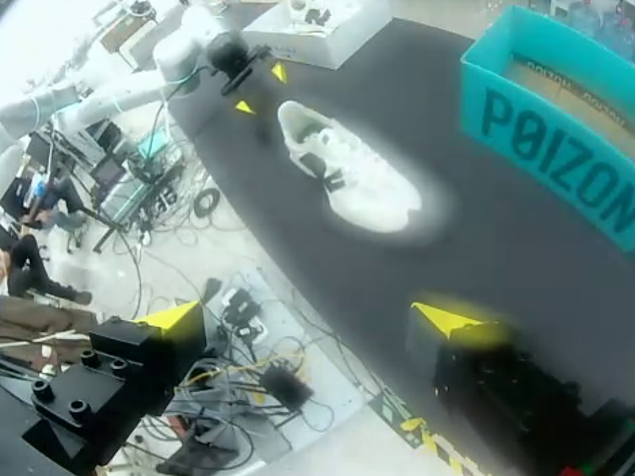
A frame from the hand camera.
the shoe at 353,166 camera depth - 16.4 in
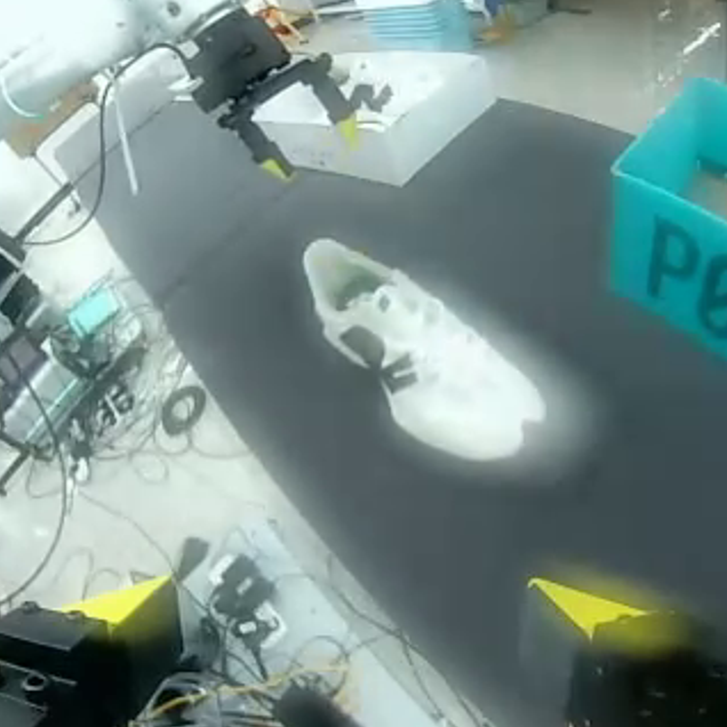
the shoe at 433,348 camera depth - 16.4 in
